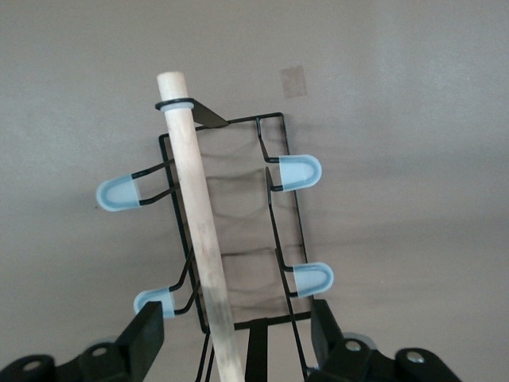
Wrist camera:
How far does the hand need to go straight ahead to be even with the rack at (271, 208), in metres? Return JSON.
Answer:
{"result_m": 0.174}
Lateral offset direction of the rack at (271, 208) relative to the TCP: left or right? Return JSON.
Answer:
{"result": "right"}
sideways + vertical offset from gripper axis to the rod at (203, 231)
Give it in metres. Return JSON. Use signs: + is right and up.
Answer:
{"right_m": -0.017, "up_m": 0.044}
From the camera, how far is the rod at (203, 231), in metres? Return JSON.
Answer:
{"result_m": 0.158}
